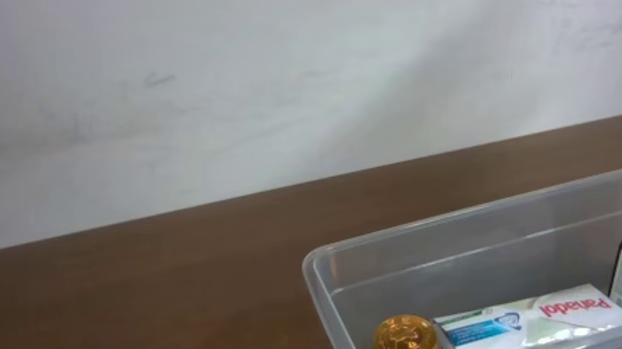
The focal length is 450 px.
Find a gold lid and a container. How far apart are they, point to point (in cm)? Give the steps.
Gold lid: pixel (405, 341), depth: about 27.5 cm
Container: pixel (526, 245), depth: about 32.8 cm
Gap across the image: about 11.4 cm
Depth gap = 32.8 - 27.5 = 5.3 cm
Straight-line distance = sqrt(gap across the image^2 + depth gap^2) = sqrt(11.4^2 + 5.3^2) = 12.6 cm
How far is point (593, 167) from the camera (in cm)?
56.3
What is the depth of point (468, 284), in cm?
32.9
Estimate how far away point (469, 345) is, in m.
0.291
